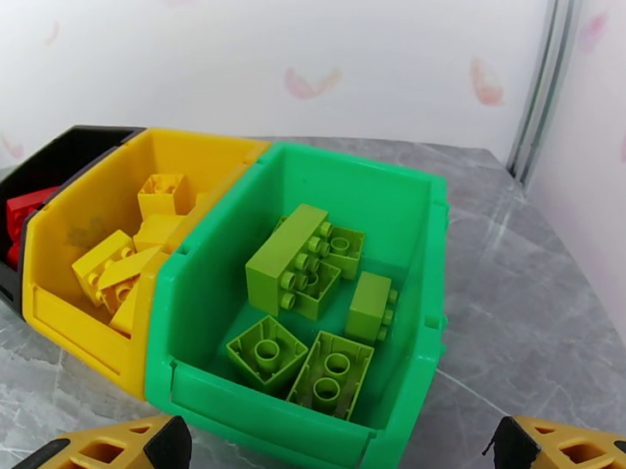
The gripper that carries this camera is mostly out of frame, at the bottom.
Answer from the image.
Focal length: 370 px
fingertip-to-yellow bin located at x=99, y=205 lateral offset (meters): left: 0.173
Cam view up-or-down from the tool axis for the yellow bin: up
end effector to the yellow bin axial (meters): 0.151
